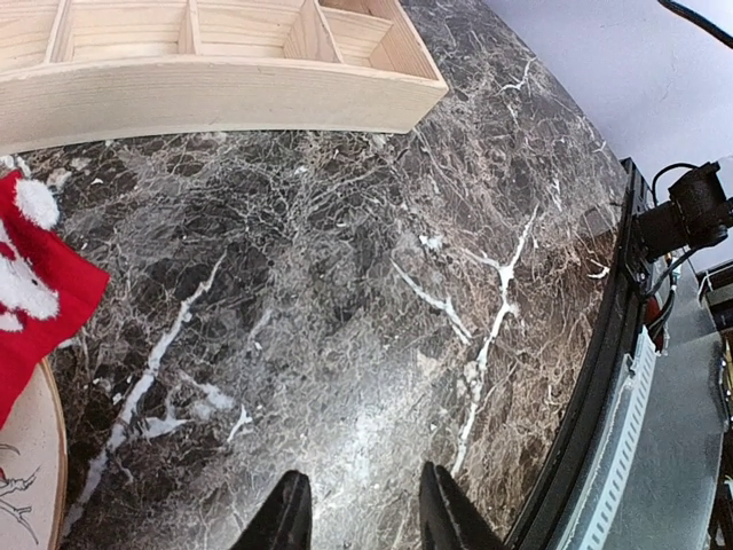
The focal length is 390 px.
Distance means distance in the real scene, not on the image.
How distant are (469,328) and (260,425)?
0.466ft

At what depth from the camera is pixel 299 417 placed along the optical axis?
17.6cm

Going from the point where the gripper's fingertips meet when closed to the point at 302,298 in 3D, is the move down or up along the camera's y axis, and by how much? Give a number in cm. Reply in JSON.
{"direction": "up", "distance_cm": 4.1}

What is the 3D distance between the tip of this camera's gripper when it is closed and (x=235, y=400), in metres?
0.094

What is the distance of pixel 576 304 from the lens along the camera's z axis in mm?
311

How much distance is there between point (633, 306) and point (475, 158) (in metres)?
0.263

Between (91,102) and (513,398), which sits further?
(513,398)

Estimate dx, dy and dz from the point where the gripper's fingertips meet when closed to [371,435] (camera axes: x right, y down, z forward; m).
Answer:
(0.005, 0.029, 0.099)

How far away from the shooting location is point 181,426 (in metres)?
0.150

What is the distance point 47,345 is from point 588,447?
1.176 ft

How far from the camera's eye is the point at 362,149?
0.821 ft

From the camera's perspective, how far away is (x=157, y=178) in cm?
18.0

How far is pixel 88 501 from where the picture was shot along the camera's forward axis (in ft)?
0.392

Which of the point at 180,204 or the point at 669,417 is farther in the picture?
the point at 669,417

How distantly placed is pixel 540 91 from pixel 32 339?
1.822ft

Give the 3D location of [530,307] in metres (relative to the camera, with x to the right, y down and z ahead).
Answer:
(0.132, 0.024, 0.279)

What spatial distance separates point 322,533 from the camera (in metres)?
0.160

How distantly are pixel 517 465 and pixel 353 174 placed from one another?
0.218 m

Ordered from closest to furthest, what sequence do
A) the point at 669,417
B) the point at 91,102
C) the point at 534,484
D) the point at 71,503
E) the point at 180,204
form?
1. the point at 71,503
2. the point at 91,102
3. the point at 180,204
4. the point at 534,484
5. the point at 669,417

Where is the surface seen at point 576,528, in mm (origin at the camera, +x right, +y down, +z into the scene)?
(170, 195, 228)

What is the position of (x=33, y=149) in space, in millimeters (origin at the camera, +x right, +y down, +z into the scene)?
(-166, -65, 147)

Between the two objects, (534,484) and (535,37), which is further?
(535,37)

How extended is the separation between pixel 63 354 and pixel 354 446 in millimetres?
144

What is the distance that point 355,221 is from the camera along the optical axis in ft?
0.748

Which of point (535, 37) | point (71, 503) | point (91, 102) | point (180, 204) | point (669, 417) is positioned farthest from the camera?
point (535, 37)

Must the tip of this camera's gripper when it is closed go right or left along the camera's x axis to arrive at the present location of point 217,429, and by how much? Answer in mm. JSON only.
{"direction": "left", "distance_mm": 64}

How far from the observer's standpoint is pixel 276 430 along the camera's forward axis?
0.169 m
